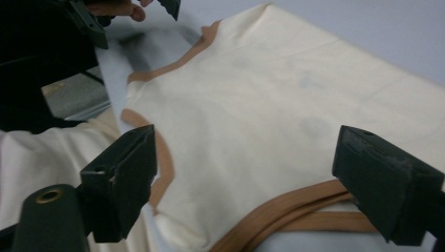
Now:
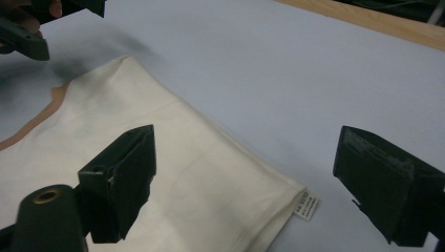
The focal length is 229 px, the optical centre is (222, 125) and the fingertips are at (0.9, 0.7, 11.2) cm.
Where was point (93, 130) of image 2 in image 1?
[252, 62]
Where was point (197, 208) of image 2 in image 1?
[393, 132]
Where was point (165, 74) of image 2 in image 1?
[319, 14]
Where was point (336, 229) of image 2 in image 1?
out of view
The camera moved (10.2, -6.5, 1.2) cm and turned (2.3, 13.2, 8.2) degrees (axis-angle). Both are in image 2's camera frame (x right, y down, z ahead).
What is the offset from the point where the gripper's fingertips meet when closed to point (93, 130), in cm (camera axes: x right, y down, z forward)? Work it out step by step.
Same point in image 1: (252, 62)
Lens distortion: small
Without the rotation = (252, 62) rotated by (-2.3, -13.2, -8.2) degrees = (191, 72)
Disparity in x = 191 - 93 = 98 px
Pixels from centre = 191 - 222 = -31 px
Depth = (focal length × move right - pixels from centre × move ahead) / disparity = (229 × 10.2 - (-31) × 1.2) / 98 = (2335.8 - (-37.2)) / 98 = 2373 / 98 = 24.2 cm
Right of the camera = (x - centre x) × depth / focal length = (93 - 222) × 24.2 / 229 = -13.6 cm
Down from the camera = (y - centre y) × depth / focal length = (130 - 125) × 24.2 / 229 = 0.5 cm
Offset = (right, down, depth) - fingertips = (-13.6, 0.5, 24.2) - (0.9, 0.7, 11.2) = (-14.5, -0.2, 13.0) cm
Would the fingertips close on that exact spot? no
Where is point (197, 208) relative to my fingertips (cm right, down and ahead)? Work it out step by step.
Same point in image 1: (393, 132)
Lens distortion: small
Without the rotation = (393, 132) rotated by (-2.3, -13.2, -8.2) degrees = (322, 122)
Disparity in x = 322 - 197 = 125 px
Pixels from centre = 322 - 222 = 100 px
Depth = (focal length × move right - pixels from centre × move ahead) / disparity = (229 × 10.2 - 100 × 1.2) / 125 = (2335.8 - 120) / 125 = 2215.8 / 125 = 17.7 cm
Right of the camera = (x - centre x) × depth / focal length = (197 - 222) × 17.7 / 229 = -1.9 cm
Down from the camera = (y - centre y) × depth / focal length = (208 - 125) × 17.7 / 229 = 6.4 cm
Offset = (right, down, depth) - fingertips = (-1.9, 6.4, 17.7) - (0.9, 0.7, 11.2) = (-2.8, 5.7, 6.5) cm
Would the fingertips close on that exact spot? no
